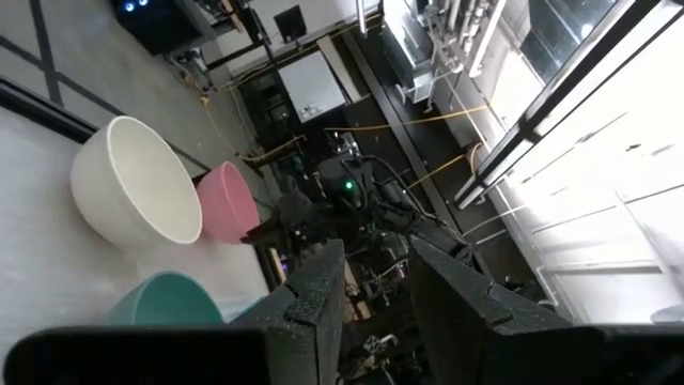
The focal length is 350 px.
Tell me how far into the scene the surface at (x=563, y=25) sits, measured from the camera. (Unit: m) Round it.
approximately 2.5 metres
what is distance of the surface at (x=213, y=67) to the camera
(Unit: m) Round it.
approximately 4.5 metres
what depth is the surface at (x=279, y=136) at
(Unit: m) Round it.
approximately 5.0 metres
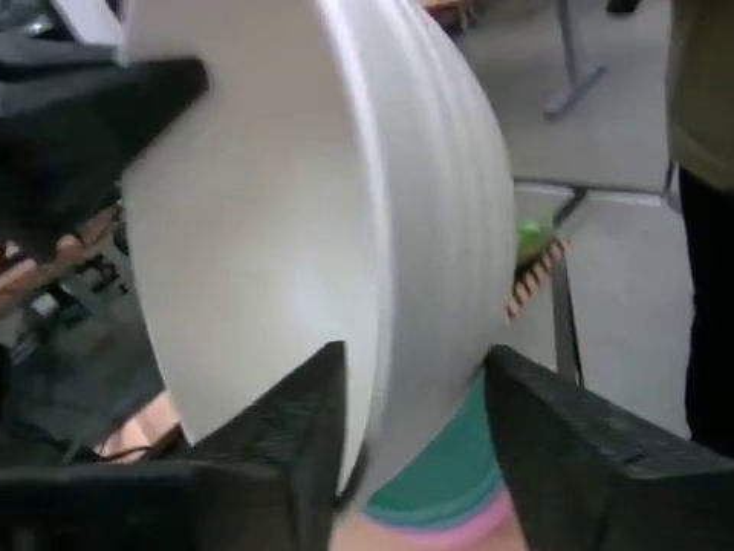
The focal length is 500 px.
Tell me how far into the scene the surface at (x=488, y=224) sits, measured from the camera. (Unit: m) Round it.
approximately 0.1 metres
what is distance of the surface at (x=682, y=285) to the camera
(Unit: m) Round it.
approximately 1.6 metres
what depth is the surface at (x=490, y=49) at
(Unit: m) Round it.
approximately 3.4 metres
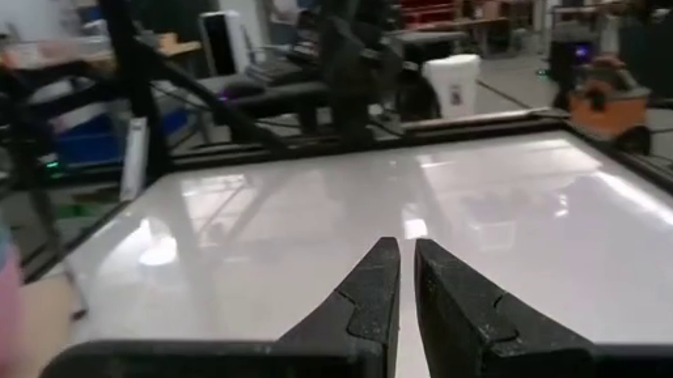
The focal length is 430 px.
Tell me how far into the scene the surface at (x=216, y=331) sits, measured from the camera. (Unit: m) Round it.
approximately 0.4 metres
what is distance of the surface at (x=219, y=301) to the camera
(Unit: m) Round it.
approximately 0.4 metres
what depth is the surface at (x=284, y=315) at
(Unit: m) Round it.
approximately 0.4 metres
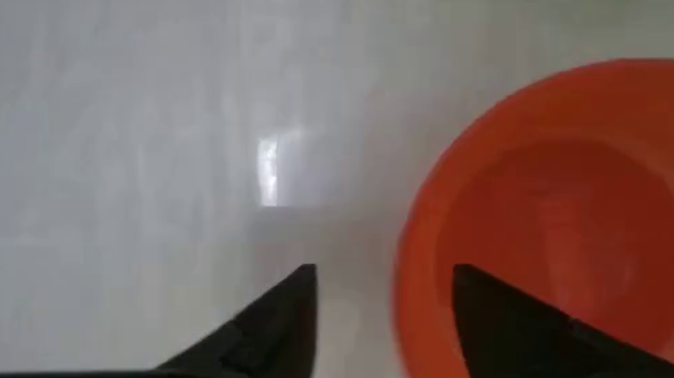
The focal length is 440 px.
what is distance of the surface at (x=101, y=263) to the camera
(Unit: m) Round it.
approximately 0.2 metres
